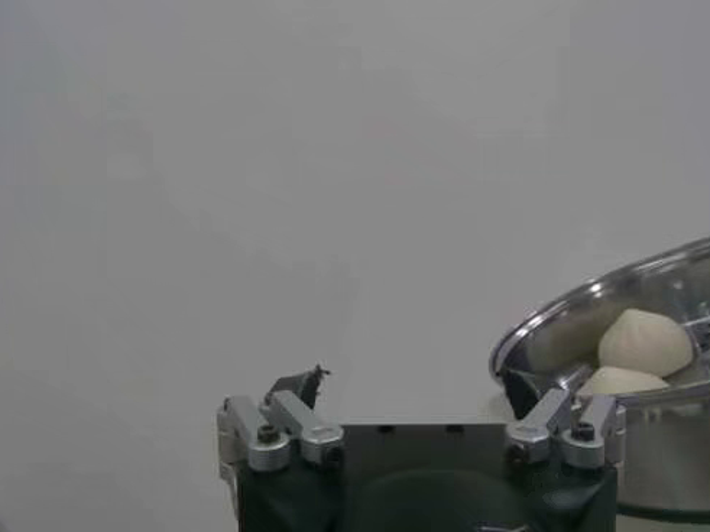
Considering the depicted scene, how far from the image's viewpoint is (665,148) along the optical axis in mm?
594

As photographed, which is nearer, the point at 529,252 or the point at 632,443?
the point at 632,443

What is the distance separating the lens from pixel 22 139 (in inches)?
23.64

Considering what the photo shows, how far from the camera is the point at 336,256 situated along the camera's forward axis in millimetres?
601

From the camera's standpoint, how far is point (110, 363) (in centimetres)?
61.5

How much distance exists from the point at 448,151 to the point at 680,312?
0.314 meters

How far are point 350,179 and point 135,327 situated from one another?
32.6 cm

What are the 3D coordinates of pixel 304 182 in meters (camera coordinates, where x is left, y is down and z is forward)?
(0.062, -0.103, 0.596)

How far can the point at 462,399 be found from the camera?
61.1 cm

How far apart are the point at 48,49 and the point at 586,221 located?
0.696m

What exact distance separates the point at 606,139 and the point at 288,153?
1.335 ft

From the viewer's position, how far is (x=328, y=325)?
1.990 ft

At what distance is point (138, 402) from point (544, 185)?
585 millimetres

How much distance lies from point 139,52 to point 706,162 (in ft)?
2.420

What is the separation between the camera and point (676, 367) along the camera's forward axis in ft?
1.203

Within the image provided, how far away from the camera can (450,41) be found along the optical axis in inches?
22.95

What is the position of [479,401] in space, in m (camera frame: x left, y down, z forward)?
(-0.163, 0.176, 0.611)

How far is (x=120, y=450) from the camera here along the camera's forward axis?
0.622m

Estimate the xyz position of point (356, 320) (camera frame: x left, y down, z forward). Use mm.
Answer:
(-3, 69, 605)

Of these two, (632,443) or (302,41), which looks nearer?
(632,443)
